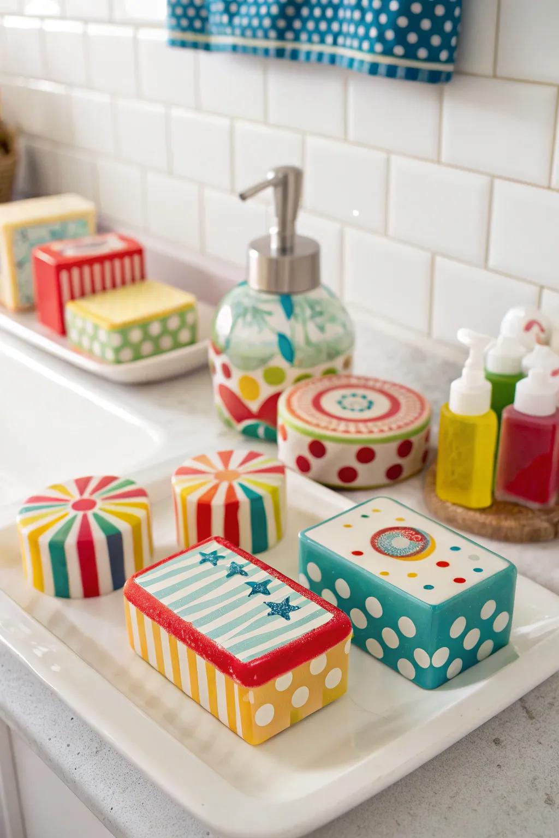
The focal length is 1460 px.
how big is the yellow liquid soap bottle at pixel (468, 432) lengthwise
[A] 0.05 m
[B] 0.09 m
[B] 0.09 m
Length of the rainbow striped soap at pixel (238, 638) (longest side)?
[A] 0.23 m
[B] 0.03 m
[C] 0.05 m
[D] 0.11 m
[D] 0.11 m
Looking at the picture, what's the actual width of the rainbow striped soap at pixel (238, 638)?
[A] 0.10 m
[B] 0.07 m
[B] 0.07 m
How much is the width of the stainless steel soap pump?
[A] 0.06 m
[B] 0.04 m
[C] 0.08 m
[C] 0.08 m
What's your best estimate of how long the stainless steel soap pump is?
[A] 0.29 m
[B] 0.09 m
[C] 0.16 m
[C] 0.16 m
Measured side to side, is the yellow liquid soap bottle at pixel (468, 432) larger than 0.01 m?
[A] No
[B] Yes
[B] Yes
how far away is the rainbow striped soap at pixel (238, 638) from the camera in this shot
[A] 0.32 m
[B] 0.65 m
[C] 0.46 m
[B] 0.65 m
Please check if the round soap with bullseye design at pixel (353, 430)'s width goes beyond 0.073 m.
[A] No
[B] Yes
[B] Yes
